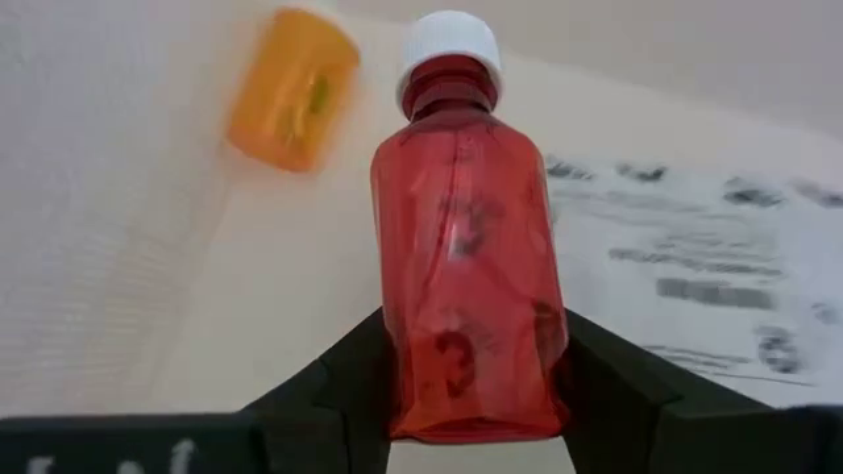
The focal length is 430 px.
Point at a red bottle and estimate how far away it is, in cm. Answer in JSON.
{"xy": [472, 298], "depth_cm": 7.2}
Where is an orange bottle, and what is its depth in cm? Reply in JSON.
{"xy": [297, 84], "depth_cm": 20.2}
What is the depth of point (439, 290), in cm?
7.3
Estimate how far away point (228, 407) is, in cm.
18.0
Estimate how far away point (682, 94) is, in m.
0.217
